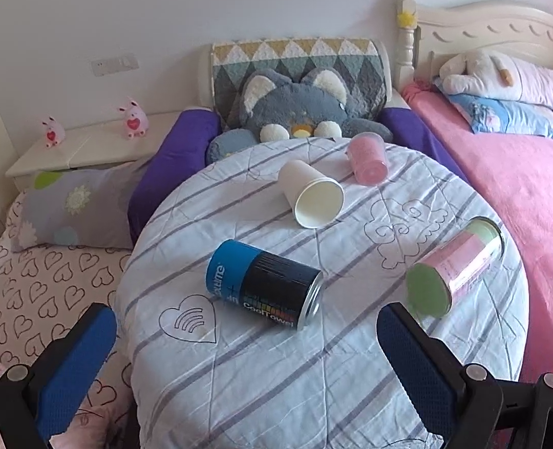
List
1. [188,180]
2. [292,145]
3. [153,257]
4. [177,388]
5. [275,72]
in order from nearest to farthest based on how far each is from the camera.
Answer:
1. [177,388]
2. [153,257]
3. [188,180]
4. [292,145]
5. [275,72]

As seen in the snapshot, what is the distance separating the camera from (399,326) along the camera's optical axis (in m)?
0.098

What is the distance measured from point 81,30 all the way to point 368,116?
139.3 cm

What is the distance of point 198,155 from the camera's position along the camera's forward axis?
94.9cm

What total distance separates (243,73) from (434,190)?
891 millimetres

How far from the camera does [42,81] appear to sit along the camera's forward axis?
48.86 inches

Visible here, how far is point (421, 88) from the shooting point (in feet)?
4.004

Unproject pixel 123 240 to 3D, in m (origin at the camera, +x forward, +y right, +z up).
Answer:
(0.997, -0.527, -0.058)

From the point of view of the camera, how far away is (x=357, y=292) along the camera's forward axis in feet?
1.164

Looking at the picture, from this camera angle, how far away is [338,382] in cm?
27.6

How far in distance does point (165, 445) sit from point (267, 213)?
0.344m

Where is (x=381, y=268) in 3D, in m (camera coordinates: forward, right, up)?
(0.379, 0.132, -0.055)

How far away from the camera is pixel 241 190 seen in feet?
1.667

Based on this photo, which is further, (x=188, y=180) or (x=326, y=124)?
(x=326, y=124)

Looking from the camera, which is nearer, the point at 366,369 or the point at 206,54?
the point at 366,369

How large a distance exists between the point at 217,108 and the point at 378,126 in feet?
1.993

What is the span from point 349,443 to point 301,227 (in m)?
0.287

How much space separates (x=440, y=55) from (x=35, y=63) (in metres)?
2.044

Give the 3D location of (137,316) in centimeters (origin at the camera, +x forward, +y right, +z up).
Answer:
(33.7, -16.2, -11.0)

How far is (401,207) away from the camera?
46.0cm

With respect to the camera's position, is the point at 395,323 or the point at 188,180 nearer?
the point at 395,323

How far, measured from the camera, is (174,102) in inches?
54.22

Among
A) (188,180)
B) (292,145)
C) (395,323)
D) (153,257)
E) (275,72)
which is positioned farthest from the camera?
(275,72)
